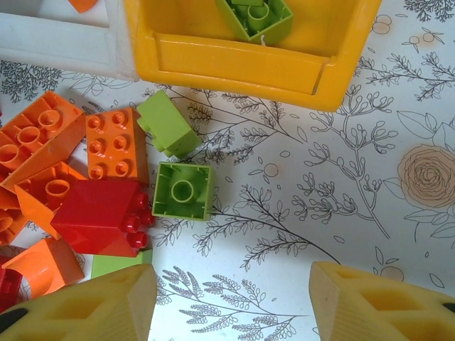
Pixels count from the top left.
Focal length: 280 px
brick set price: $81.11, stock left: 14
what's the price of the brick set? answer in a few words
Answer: $81.11
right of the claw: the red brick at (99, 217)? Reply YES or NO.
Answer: NO.
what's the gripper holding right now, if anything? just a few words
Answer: nothing, it's open
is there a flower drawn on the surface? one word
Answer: yes
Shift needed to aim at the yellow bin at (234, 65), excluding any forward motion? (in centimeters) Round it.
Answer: Right: 0 cm and up: 6 cm.
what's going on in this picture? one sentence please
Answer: orange, red and green toy bricks lie on a white surface with plant drawings, next to a yellow bin and a white one, with two yellow gripper fingers at the bottom.
